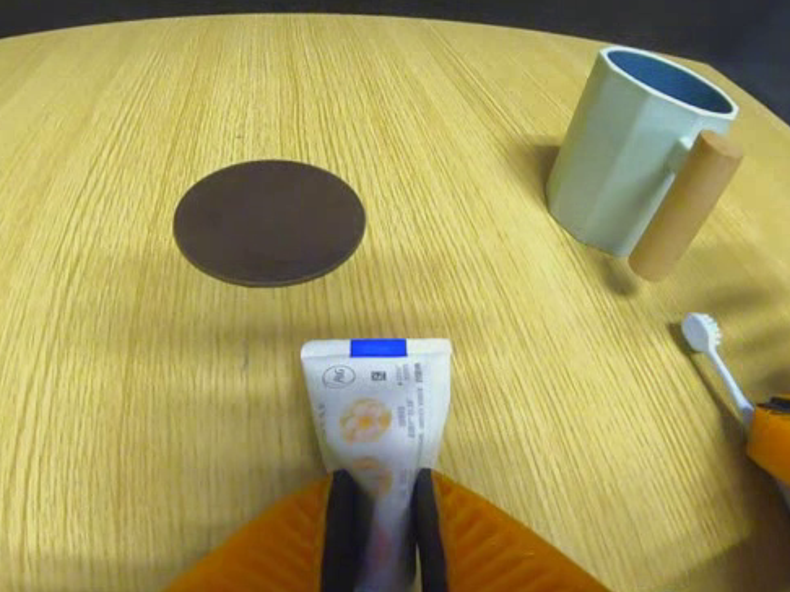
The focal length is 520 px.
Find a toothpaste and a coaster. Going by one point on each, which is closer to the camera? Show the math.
Toothpaste: at (379, 418), depth ≈ 13.4 cm
Coaster: at (269, 222), depth ≈ 24.6 cm
Depths: 13.4 < 24.6
Answer: toothpaste
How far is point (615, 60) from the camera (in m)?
0.234
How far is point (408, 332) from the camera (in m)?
0.213
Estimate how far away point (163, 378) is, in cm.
18.1
